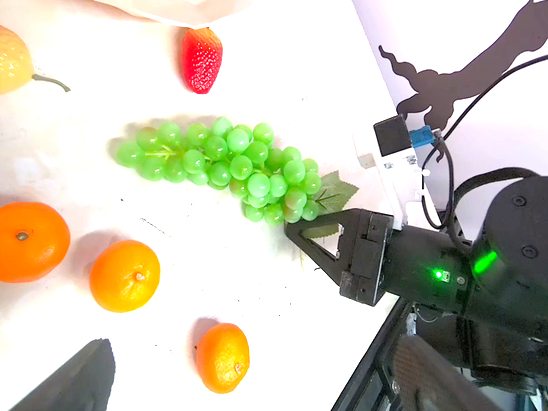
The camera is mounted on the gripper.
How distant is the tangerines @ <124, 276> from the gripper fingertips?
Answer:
11.6 cm
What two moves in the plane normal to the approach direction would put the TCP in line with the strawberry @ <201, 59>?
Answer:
Left 4.4 cm; up 6.2 cm
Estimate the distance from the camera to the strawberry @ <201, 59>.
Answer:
26.9 cm
